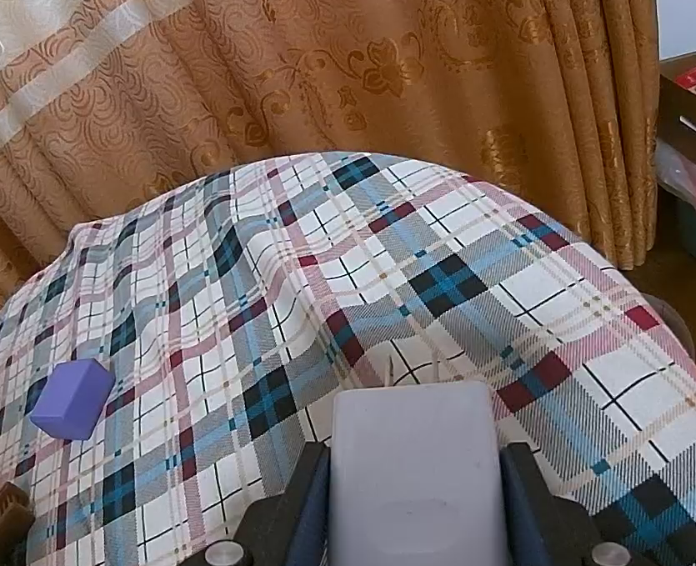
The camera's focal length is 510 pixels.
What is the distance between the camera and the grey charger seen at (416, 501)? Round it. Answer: 4 inches.
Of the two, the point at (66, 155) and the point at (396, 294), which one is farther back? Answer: The point at (66, 155).
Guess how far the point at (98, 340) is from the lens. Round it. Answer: 11 inches.
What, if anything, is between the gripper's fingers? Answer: The gripper is holding a white charger with two thin metal prongs.
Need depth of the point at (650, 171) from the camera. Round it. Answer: 28 inches.
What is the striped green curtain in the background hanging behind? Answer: The curtain is golden-brown, not green.
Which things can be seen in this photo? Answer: A white plug-in charger, a purple block, a plaid cloth, a patterned curtain, part of a brown object at the left edge, and some items at the right edge are in view.
